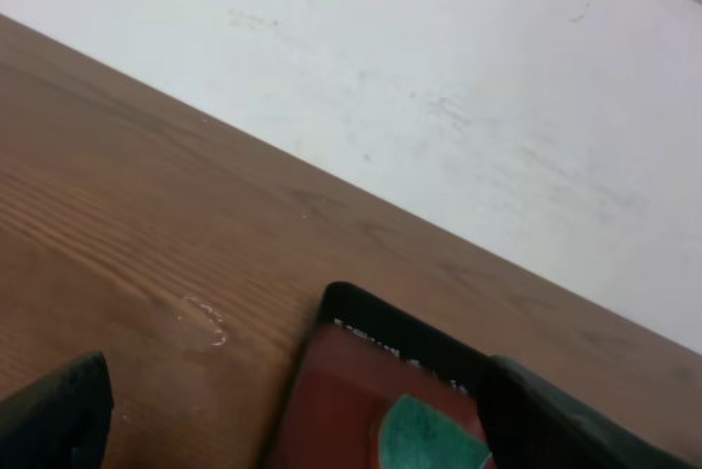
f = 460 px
1. Does the green sponge lie closer than 0.4 metres to the tips of the claw?
A: No
B: Yes
B
